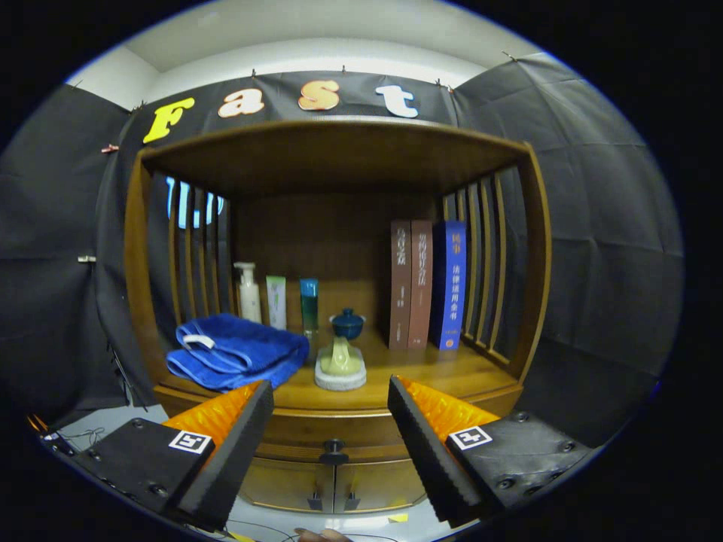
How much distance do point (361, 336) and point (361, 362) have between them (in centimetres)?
16.5

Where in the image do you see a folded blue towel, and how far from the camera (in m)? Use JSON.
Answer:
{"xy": [237, 351], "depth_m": 0.275}

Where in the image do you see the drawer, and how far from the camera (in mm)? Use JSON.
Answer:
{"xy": [325, 427], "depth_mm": 226}

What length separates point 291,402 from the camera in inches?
9.95

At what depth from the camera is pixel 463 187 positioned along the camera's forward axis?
460 millimetres

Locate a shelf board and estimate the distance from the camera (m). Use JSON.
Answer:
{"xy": [332, 153], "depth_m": 0.311}

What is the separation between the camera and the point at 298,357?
14.01 inches

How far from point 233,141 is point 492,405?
1.672 ft

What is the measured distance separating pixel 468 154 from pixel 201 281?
0.52 metres

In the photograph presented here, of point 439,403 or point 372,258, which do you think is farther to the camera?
point 372,258

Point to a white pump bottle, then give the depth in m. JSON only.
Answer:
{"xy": [249, 291], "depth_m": 0.477}

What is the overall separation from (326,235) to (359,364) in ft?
1.17

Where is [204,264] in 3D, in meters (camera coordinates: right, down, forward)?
(-0.300, -0.017, 0.406)

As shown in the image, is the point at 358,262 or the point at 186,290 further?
the point at 358,262

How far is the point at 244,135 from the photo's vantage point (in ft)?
0.71

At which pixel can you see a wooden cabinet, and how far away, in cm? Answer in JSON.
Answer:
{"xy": [144, 302], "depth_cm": 22.8}

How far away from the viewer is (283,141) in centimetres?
25.5

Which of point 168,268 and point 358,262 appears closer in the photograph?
point 358,262

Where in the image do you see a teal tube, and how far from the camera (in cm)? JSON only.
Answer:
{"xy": [309, 305], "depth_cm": 49.3}

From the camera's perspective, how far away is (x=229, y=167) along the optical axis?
31.3 centimetres

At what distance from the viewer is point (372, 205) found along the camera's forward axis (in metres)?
0.57

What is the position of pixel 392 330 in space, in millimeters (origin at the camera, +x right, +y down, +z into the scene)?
(57, 121, 433)

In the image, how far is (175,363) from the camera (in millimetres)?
247
